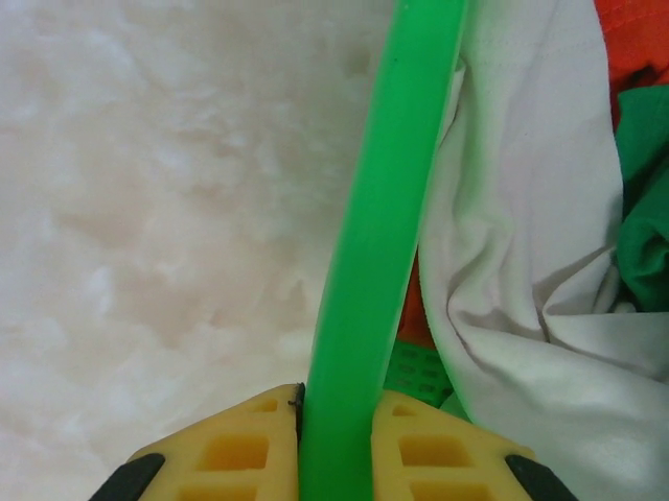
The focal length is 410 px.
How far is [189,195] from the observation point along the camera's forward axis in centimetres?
16.5

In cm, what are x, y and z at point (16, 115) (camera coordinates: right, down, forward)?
(-11.8, -5.2, 15.1)

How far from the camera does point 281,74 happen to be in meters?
0.178

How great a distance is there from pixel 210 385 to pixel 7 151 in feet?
0.378

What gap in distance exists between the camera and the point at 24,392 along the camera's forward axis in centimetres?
14.6

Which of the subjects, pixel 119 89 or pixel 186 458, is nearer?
pixel 186 458

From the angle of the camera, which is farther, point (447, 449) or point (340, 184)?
point (340, 184)

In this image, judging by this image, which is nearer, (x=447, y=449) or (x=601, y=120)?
(x=447, y=449)

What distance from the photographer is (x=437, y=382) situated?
0.546 feet

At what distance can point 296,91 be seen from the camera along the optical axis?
0.180 meters

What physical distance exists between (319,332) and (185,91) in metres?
0.133

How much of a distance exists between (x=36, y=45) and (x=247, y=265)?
0.377ft

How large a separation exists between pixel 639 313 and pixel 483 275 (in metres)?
0.065

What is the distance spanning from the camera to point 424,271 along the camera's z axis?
15.3 cm

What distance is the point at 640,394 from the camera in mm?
153

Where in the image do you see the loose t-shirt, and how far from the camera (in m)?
(512, 209), 0.150 m

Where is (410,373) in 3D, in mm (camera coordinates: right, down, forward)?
(31, 48, 168)

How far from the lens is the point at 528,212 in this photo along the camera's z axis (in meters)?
0.155

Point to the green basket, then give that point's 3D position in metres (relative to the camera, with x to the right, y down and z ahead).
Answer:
(382, 209), at (0.009, -0.009, 0.081)
